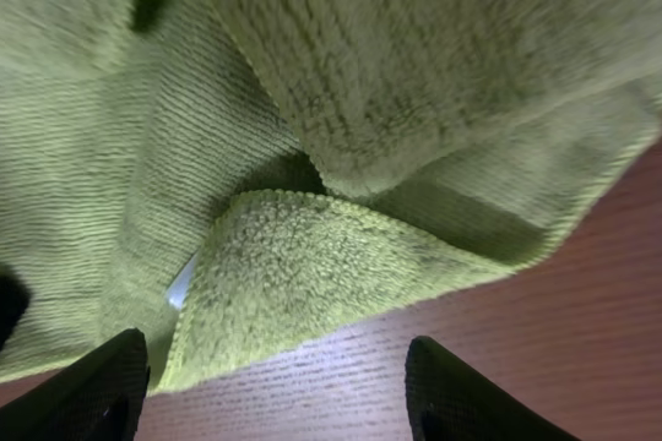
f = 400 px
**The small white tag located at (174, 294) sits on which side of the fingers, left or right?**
left

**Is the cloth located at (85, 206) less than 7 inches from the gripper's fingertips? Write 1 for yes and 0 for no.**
1

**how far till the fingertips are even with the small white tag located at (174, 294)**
3.0 centimetres

